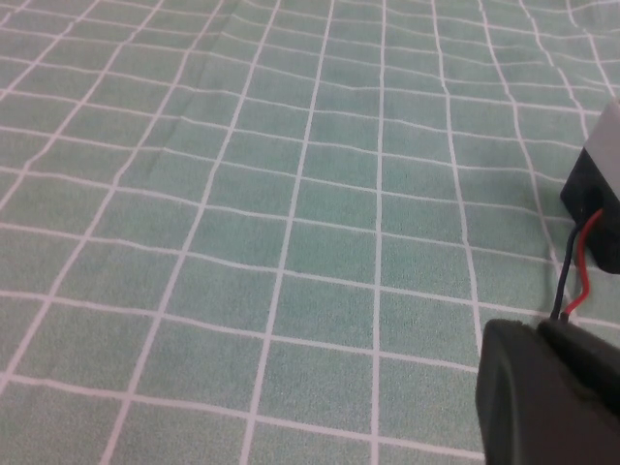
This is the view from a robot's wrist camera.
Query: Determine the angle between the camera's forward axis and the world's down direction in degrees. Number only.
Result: 48
